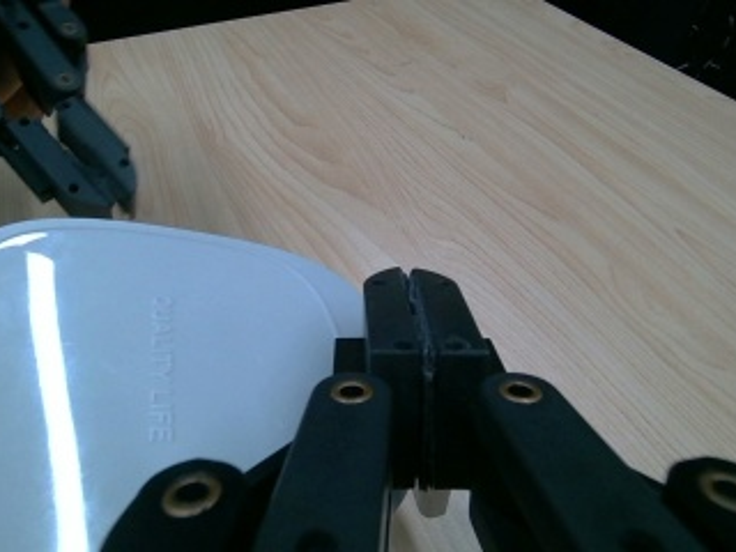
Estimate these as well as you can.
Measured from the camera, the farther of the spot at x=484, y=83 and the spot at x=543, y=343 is the spot at x=484, y=83.
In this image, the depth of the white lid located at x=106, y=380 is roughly 10.4 cm.
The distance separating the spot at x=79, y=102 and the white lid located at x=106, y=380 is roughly 12.7 cm.
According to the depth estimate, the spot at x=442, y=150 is 36.7 cm from the camera.
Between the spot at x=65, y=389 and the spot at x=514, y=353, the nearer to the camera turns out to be the spot at x=65, y=389.
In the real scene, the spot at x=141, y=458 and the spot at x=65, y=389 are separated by 2.2 cm, point to point.
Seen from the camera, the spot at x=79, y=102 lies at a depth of 18.2 cm.
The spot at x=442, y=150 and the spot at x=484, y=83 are 11.2 cm apart.
